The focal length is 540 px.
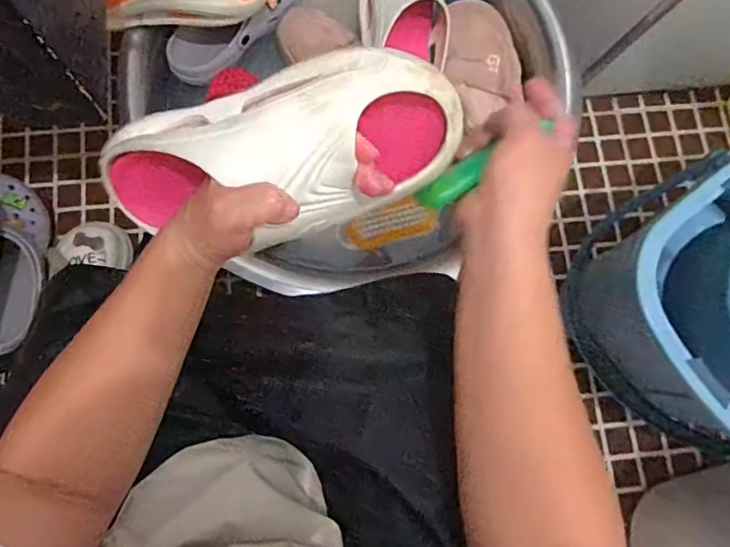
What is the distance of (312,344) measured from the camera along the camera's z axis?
0.46 m

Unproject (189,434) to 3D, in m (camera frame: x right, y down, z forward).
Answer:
(-0.146, 0.131, 0.439)

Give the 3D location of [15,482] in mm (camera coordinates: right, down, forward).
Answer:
(-209, 124, 309)

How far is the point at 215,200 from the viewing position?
0.30m

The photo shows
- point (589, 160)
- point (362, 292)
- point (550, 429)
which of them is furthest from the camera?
point (589, 160)

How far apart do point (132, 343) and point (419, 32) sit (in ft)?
2.14

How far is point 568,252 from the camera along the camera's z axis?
85.2 centimetres

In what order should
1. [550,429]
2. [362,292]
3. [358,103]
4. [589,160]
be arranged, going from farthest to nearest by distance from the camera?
[589,160]
[362,292]
[550,429]
[358,103]

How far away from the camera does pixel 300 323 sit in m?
0.46

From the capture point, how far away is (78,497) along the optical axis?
322 mm

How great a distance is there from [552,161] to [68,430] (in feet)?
1.13

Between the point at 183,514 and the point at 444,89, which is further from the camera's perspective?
the point at 183,514

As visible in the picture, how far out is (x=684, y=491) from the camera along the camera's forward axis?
2.800 feet

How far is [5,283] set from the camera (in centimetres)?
66.1

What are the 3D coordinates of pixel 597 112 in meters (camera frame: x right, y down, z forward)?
(0.375, -0.266, 0.907)

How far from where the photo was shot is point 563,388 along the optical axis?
13.51 inches

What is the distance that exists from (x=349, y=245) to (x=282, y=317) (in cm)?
30.7

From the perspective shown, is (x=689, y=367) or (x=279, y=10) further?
(x=279, y=10)

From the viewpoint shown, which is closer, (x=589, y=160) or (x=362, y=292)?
(x=362, y=292)

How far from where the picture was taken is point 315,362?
455 millimetres

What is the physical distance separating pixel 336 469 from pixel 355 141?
0.27 m

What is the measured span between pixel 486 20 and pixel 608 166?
310mm

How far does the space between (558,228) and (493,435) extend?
57.6 centimetres
